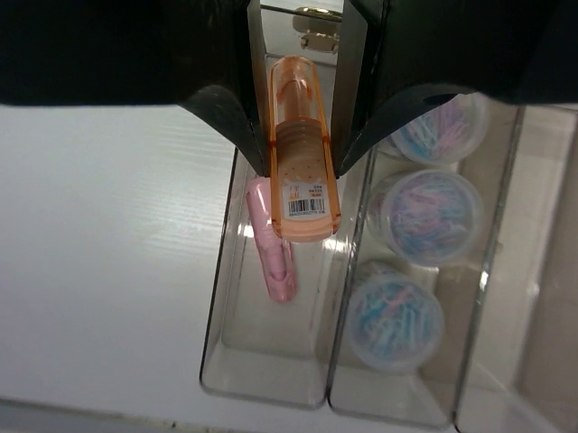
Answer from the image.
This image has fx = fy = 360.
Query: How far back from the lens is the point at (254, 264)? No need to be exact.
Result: Estimated at 26 cm.
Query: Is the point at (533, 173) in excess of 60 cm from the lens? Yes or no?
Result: No.
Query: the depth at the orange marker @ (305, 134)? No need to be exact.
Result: Its depth is about 14 cm.
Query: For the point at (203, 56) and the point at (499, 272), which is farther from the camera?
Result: It would be the point at (499, 272).
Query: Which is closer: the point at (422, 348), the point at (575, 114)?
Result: The point at (422, 348) is closest.
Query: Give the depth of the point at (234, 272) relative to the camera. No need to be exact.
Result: Roughly 26 cm from the viewpoint.
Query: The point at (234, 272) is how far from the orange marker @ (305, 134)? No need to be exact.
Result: Close to 15 cm.
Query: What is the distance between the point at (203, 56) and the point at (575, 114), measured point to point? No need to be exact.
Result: Somewhere around 32 cm.
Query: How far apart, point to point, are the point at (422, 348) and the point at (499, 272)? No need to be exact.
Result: Looks like 10 cm.
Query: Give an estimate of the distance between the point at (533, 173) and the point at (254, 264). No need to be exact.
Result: Close to 22 cm.
